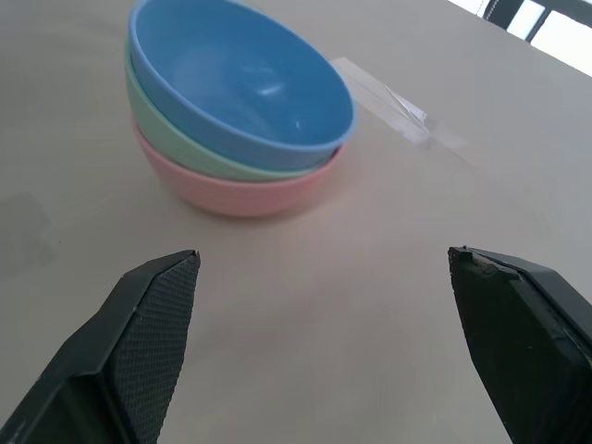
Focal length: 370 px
> Can you estimate how far the surface at 263,54 is from the surface at 163,269? Roughly is fine.
9 inches.
> Measure the surface at 154,376 to the surface at 291,92, straight line. Roughly is fine.
9 inches.
> how far away is the surface at 163,269 from the camera in this shot
Roughly is fine.
3 inches.
> Which sits in front relative to the camera, the surface at 154,376 or the surface at 220,177?
The surface at 154,376.
> Tell me the distance from the viewpoint to the surface at 263,54. Roughly is fine.
10 inches.
> How far does the surface at 190,267 lie from the point of view of this shot? Roughly is fine.
4 inches.
